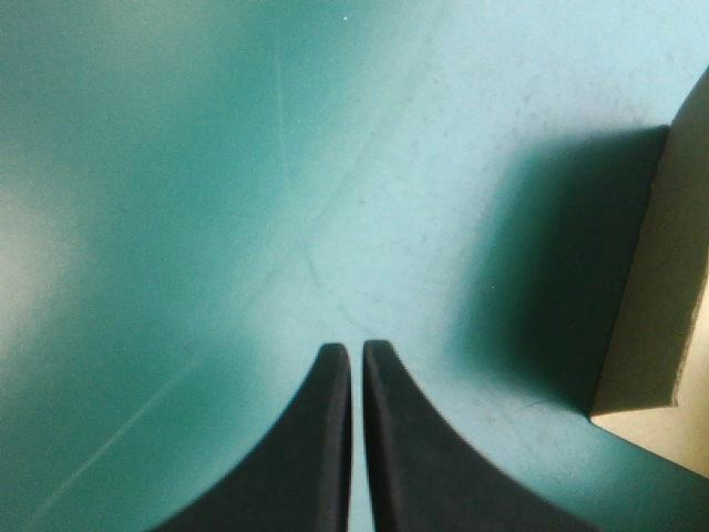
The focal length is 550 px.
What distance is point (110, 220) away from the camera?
0.227m

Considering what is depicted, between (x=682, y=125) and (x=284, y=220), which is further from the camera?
(x=682, y=125)

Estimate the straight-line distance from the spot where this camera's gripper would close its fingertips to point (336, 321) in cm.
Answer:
12.6

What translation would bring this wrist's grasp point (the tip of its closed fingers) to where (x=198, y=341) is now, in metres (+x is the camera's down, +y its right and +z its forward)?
(0.011, -0.064, 0.107)

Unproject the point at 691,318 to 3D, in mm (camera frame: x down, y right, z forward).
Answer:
(30, 130, 210)

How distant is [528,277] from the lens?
27.8 cm

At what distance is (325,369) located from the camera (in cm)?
10.2

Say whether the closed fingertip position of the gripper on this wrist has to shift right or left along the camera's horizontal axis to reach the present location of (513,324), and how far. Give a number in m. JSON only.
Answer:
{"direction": "right", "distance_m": 0.079}

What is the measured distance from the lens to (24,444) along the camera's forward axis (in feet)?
0.669

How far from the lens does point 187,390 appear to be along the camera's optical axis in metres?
0.223

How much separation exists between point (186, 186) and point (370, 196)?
0.276 ft

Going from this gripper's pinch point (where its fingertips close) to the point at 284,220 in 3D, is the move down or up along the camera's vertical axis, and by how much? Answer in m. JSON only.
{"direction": "up", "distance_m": 0.040}

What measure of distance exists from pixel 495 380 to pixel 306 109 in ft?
0.518

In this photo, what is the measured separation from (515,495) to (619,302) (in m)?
0.258

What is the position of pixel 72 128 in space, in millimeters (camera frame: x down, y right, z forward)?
(-46, -115, 229)

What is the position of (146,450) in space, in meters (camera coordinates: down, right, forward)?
(0.082, -0.079, 0.215)

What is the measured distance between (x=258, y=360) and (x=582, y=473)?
0.165 meters

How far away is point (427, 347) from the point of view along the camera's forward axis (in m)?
0.256

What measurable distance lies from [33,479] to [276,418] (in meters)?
0.090

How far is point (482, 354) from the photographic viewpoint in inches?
10.35

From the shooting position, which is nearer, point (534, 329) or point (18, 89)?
point (18, 89)

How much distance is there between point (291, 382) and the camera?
23.5 cm

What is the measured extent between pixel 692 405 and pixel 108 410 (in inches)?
11.23

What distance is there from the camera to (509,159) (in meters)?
0.289

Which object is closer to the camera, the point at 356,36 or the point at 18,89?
the point at 18,89
